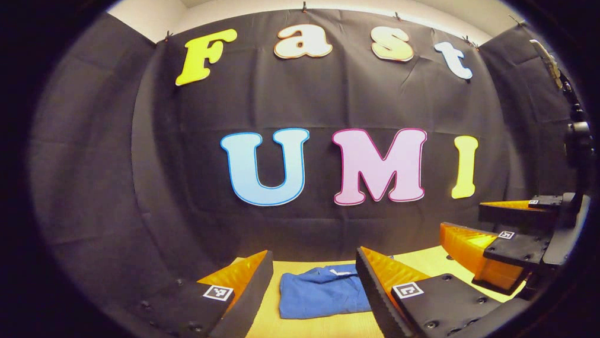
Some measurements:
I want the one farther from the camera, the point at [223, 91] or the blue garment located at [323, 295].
the point at [223, 91]
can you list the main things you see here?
colorful letters, black curtain, orange gripper fingers, blue garment, light table
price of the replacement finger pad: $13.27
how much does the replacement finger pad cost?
it costs $13.27.
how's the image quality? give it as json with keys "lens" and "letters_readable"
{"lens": "fisheye", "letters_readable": true}
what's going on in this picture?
a fisheye view shows robot grippers with orange fingers around a folded blue garment on a light table, with colorful letters spelling "fast umi" on a black curtain behind.
